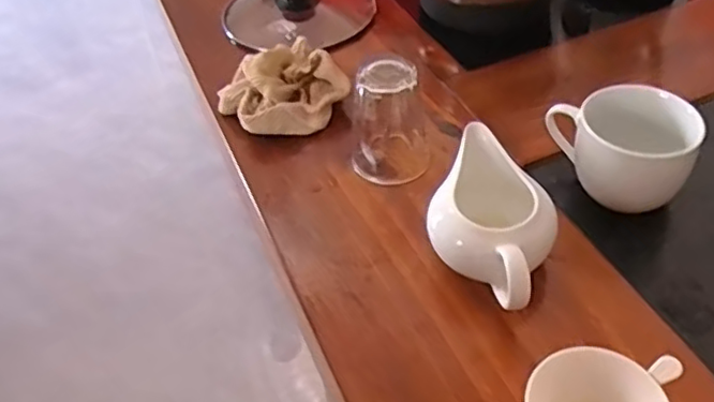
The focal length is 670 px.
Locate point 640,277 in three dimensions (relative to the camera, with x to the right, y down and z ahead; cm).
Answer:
(17.8, 4.8, 41.5)

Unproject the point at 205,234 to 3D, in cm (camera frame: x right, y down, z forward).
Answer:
(-32.5, 7.0, 145.9)

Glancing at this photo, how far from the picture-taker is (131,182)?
1587 millimetres

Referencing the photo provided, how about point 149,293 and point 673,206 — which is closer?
point 673,206

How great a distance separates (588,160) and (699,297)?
111 mm

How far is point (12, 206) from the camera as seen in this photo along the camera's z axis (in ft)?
5.090

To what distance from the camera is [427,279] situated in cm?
43.3

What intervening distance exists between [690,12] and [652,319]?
1.295 feet

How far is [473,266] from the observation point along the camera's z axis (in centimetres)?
40.0

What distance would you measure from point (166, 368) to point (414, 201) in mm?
874

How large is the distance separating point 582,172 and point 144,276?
1166 millimetres

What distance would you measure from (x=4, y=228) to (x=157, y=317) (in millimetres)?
444

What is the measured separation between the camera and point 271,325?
122.1 centimetres

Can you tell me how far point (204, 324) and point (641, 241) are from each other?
98.6 cm

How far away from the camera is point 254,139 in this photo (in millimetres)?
563

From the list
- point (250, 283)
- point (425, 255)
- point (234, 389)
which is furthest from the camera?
point (250, 283)

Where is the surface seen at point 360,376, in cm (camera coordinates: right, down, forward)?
(0.3, 9.9, 38.6)

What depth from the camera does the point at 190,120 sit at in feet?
5.578

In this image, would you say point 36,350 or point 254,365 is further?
point 36,350

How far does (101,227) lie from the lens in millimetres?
1513

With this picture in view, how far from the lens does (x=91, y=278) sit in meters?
1.445

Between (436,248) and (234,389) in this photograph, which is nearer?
(436,248)

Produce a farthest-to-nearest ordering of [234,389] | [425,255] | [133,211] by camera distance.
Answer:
1. [133,211]
2. [234,389]
3. [425,255]
